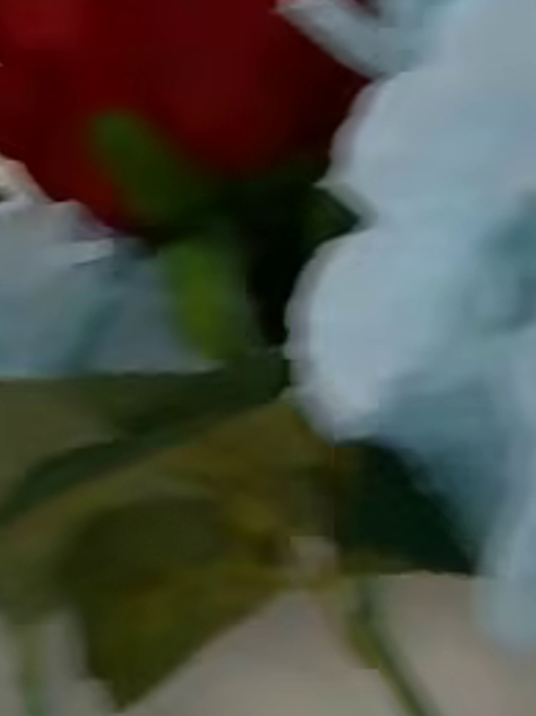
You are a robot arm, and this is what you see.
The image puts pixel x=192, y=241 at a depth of 19.8 centimeters.
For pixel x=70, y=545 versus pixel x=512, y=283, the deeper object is pixel x=70, y=545.
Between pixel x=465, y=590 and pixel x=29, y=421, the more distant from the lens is pixel x=465, y=590.
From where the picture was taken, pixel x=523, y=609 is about 11.4 centimeters away.
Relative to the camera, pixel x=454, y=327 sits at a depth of 11.3 centimeters.
